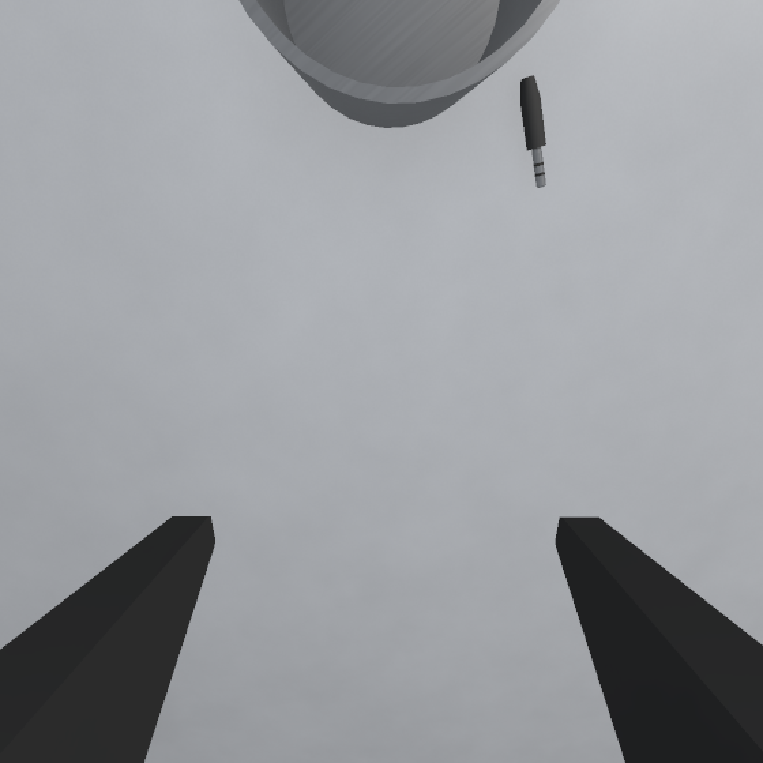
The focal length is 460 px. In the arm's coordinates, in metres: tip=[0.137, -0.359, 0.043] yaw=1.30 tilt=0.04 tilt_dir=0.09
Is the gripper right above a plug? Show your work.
Plug: pixel (533, 126)
Where the gripper would land: (381, 317)
Offset right in the image ≈ 0.055 m
Offset up in the image ≈ 0.073 m
Image right, in the arm's axes = (cos(yaw), sin(yaw)) = (cos(1.30), sin(1.30)) = (0.267, 0.964)
Image up, in the arm's axes = (-sin(yaw), cos(yaw)) = (-0.964, 0.267)
Move = offset right · image right + offset up · image up = 0.055 · (0.267, 0.964) + 0.073 · (-0.964, 0.267) = (-0.056, 0.073) m
New position = tip + move = (0.137, -0.359) + (-0.056, 0.073) = (0.081, -0.286) m
Distance to move = √((-0.056)² + 0.073²) = 0.092 m
Lined up (within 0.02 m)? 0.092 ≥ 0.02, so no
